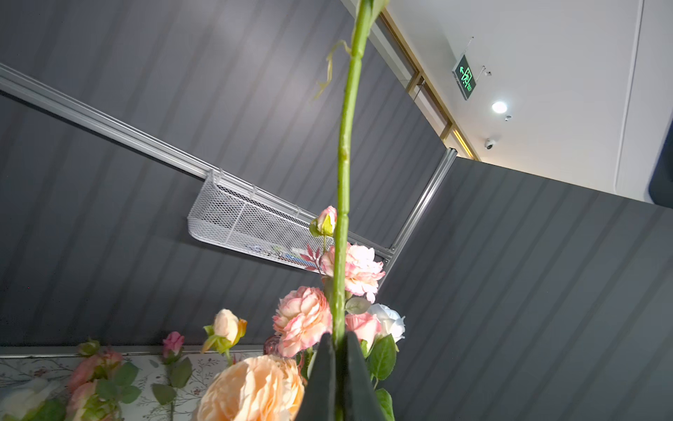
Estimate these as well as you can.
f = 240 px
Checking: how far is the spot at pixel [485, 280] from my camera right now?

It's roughly 30.2 inches from the lens.

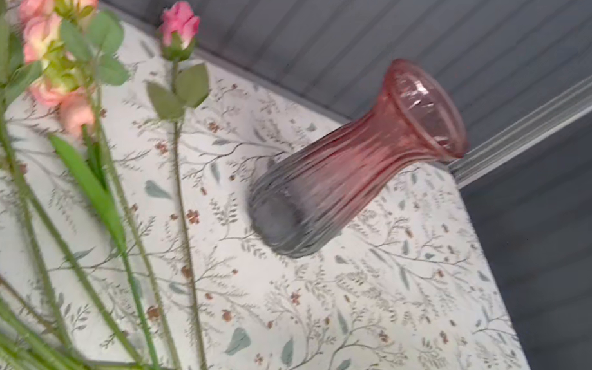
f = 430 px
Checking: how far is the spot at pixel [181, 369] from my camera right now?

It's roughly 13.7 inches from the lens.

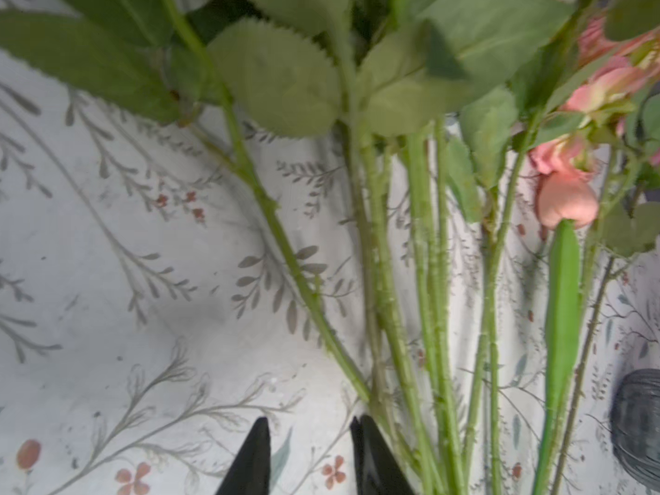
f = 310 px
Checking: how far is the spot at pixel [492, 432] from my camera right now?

It's roughly 8.2 inches from the lens.

